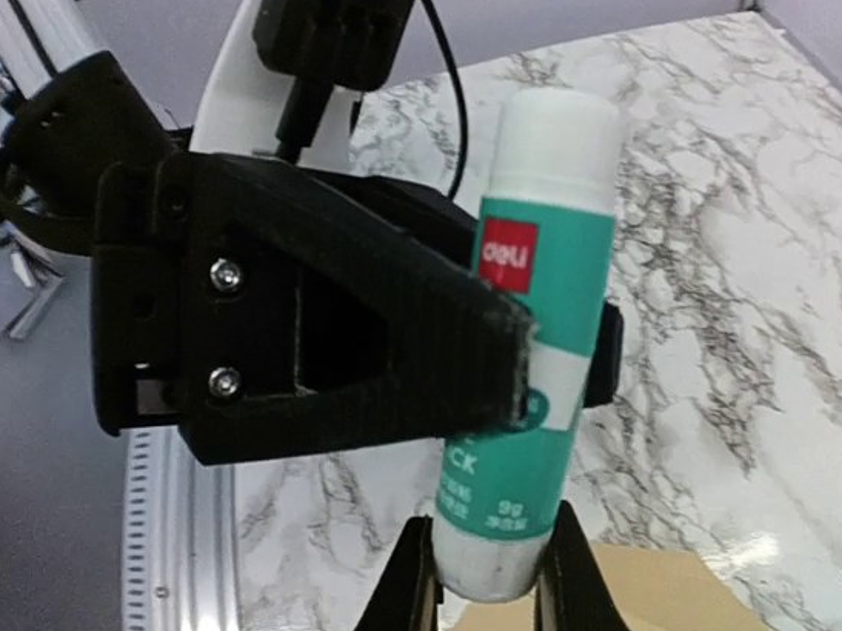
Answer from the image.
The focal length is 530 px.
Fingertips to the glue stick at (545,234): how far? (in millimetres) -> Roughly 63 mm.
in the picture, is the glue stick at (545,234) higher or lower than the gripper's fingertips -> Higher.
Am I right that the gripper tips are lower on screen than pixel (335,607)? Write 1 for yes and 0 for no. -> 0.
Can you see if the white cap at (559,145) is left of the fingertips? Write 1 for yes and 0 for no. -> 0
